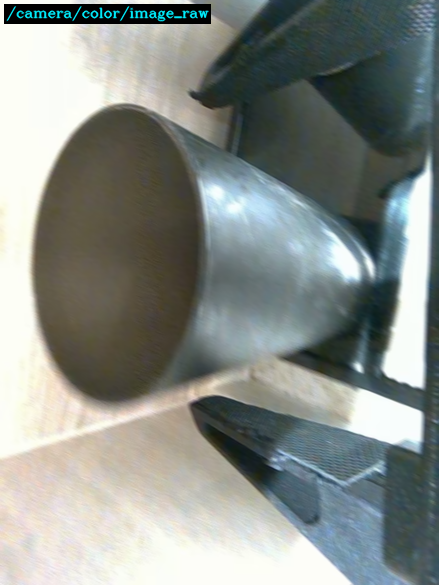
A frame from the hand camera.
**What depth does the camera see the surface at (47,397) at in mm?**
191

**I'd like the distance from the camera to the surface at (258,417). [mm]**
101

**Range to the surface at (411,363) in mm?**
154

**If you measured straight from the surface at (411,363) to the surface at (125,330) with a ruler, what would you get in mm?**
110

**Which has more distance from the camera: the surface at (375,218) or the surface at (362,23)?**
surface at (375,218)

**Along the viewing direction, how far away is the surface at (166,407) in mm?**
247

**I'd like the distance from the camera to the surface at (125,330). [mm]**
126

